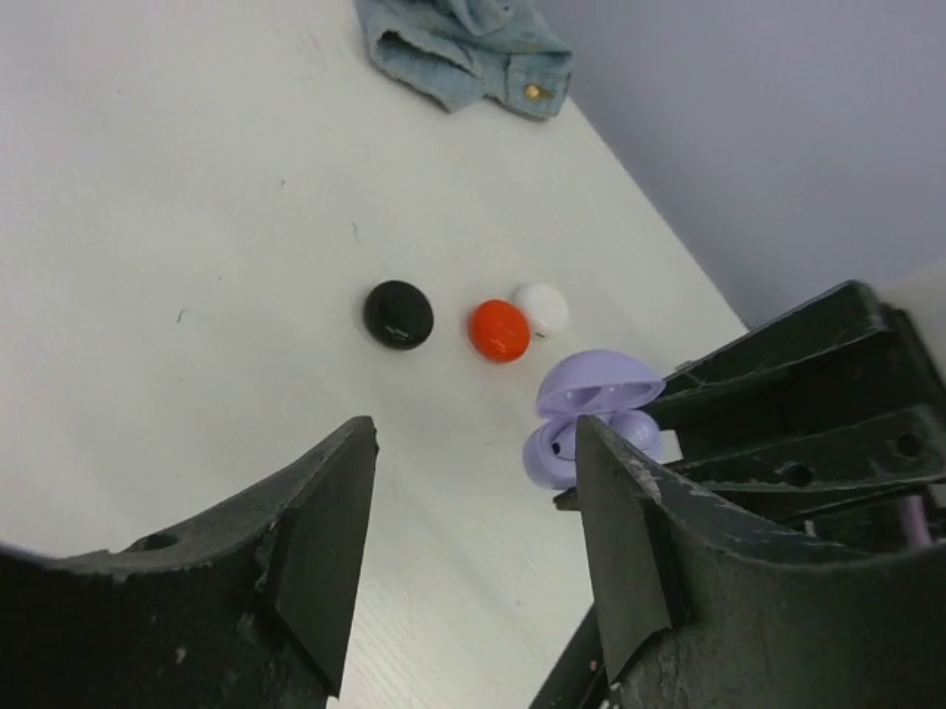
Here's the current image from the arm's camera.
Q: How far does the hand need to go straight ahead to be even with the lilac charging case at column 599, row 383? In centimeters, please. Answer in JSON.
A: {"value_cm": 2.9}
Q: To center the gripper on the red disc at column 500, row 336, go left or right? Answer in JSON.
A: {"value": "right"}
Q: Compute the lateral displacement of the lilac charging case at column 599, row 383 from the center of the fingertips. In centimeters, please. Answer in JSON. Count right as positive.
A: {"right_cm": 4.0}
